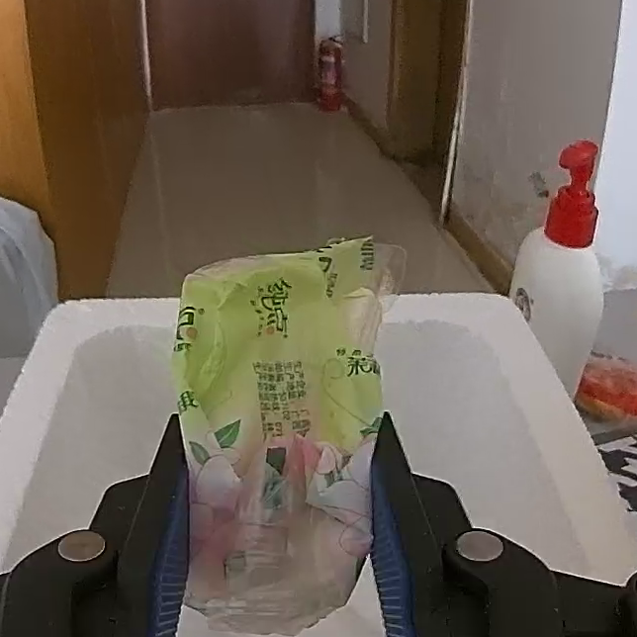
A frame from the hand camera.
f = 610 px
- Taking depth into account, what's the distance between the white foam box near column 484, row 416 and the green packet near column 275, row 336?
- 4.4 inches.
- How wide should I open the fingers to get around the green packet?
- 1.4 inches.
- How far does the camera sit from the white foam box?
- 7.8 inches.
